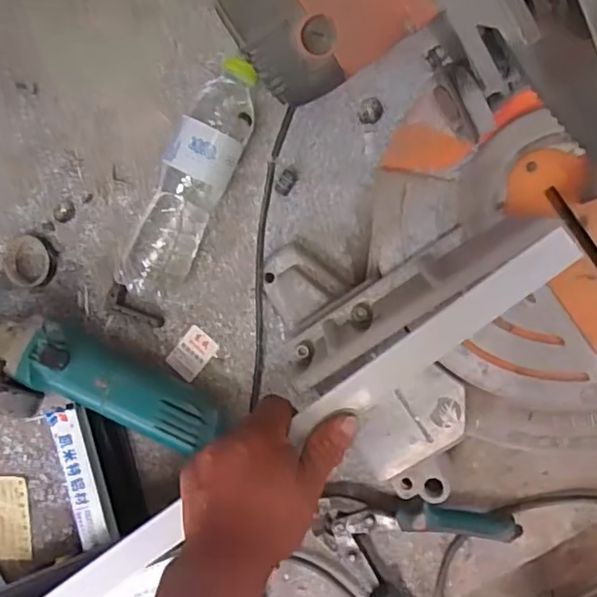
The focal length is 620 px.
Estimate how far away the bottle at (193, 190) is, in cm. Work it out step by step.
Edges: (245, 61), (140, 295)
Physical span ≈ 22.9 cm
Apparent span = √((245 - 140)² + (295 - 61)²) = 256 px
Depth = focal length · physical span / apparent span = 620 · 22.9 / 256 = 55.5 cm
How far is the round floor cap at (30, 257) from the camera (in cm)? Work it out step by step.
Edges: (30, 233), (30, 288)
Physical span ≈ 5.5 cm
Apparent span = 288 - 233 = 55 px
Depth = focal length · physical span / apparent span = 620 · 5.5 / 55 = 62.0 cm
